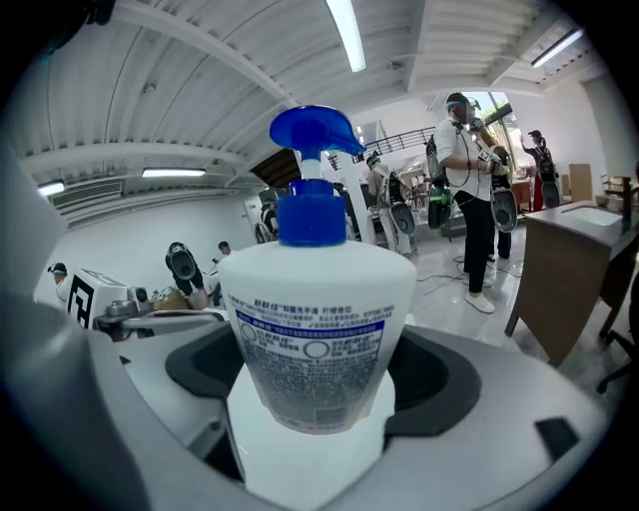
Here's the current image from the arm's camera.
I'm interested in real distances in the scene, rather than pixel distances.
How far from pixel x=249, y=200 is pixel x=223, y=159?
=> It's about 269.2 centimetres.
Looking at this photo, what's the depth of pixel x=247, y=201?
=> It's 470.3 centimetres away.
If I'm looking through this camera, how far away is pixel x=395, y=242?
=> The depth is 208.2 centimetres.
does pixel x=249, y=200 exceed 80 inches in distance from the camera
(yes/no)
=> Yes.
